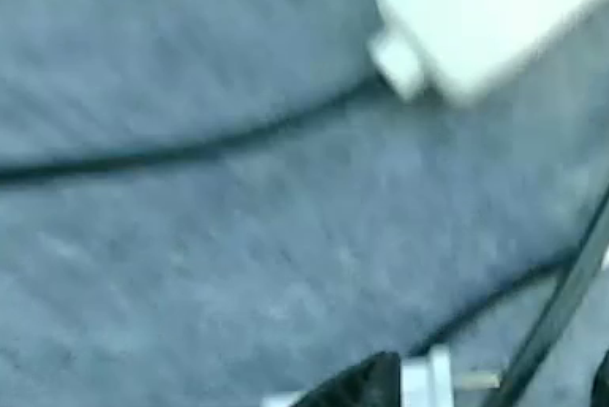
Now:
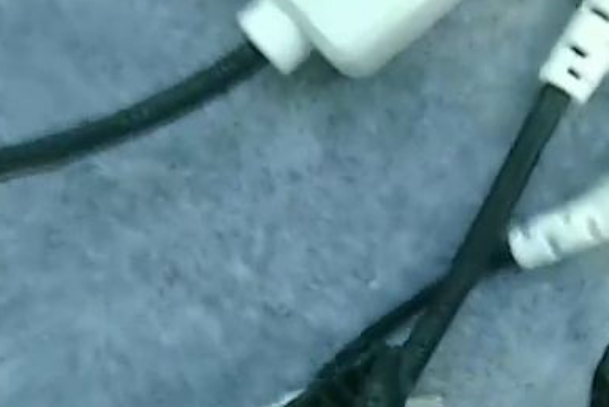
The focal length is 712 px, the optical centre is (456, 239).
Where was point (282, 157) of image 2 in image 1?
[391, 166]
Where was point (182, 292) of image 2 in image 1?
[292, 274]
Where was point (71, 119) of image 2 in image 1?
[207, 120]
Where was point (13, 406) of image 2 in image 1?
[136, 367]
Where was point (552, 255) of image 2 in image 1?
out of view
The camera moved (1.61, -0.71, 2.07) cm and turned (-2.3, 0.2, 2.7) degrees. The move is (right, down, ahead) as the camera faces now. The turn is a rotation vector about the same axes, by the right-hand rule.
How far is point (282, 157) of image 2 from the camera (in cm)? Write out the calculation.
Match in image 1: (391, 166)
Lens distortion: small
With the camera's turn undone = (391, 166) rotated by (2.3, -0.2, -2.7) degrees = (384, 140)
Parallax in x = 384 − 282 = 102 px
Pixels from centre = 384 − 456 = -72 px
Depth = (focal length × move right − pixels from centre × move ahead) ÷ parallax = (712 × 1.61 − (-72) × 2.07) ÷ 102 = (1146.32 − (-149.04)) ÷ 102 = 1295.36 ÷ 102 = 12.7 cm
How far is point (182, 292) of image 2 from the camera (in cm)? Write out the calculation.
Match in image 1: (292, 274)
Lens distortion: small
With the camera's turn undone = (292, 274) rotated by (2.3, -0.2, -2.7) degrees = (291, 253)
Parallax in x = 291 − 182 = 109 px
Pixels from centre = 291 − 456 = -165 px
Depth = (focal length × move right − pixels from centre × move ahead) ÷ parallax = (712 × 1.61 − (-165) × 2.07) ÷ 109 = (1146.32 − (-341.55)) ÷ 109 = 1487.87 ÷ 109 = 13.7 cm
